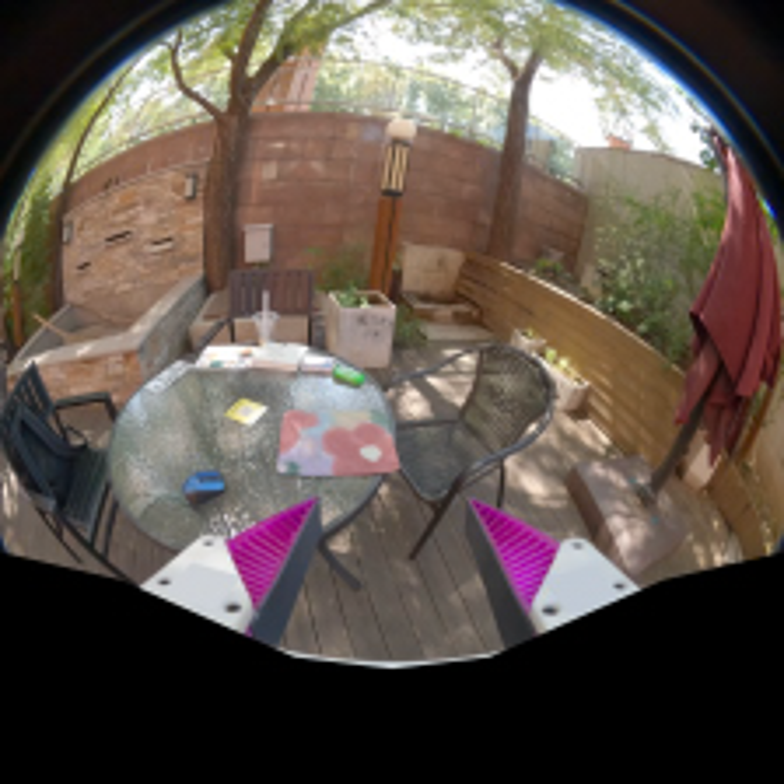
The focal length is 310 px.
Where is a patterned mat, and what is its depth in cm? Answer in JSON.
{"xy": [337, 428], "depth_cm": 70.9}
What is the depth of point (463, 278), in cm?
385.0
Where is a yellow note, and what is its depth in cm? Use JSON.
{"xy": [246, 411], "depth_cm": 71.0}
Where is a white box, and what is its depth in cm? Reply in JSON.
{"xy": [358, 330], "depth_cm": 217.3}
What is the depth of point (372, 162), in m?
2.912
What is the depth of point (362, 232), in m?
3.407
